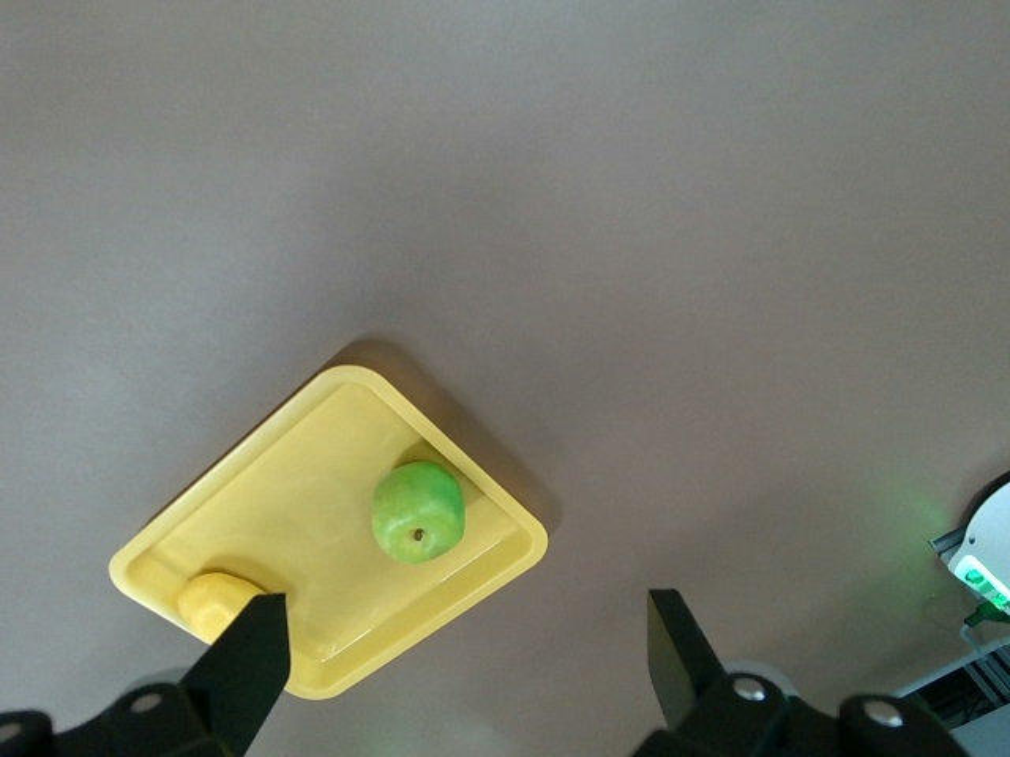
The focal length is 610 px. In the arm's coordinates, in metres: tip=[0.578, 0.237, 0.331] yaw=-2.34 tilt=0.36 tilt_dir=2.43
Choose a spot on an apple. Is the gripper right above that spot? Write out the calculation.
Apple: pixel (418, 511)
Going straight down, the gripper lands at: (478, 258)
Offset right in the picture ≈ -0.052 m
Offset up in the picture ≈ -0.182 m
Picture right, in the arm's axes = (cos(yaw), sin(yaw)) = (cos(-2.34), sin(-2.34)) = (-0.696, -0.718)
Picture up, in the arm's axes = (-sin(yaw), cos(yaw)) = (0.718, -0.696)
Move = offset right × picture right + offset up × picture up = -0.052 × (-0.696, -0.718) + (-0.182) × (0.718, -0.696) = (-0.094, 0.164) m
Target = tip + move = (0.578, 0.237) + (-0.094, 0.164) = (0.484, 0.401) m
Length of the move = √((-0.094)² + 0.164²) = 0.189 m
Lined up (within 0.02 m)? 0.189 ≥ 0.02, so no
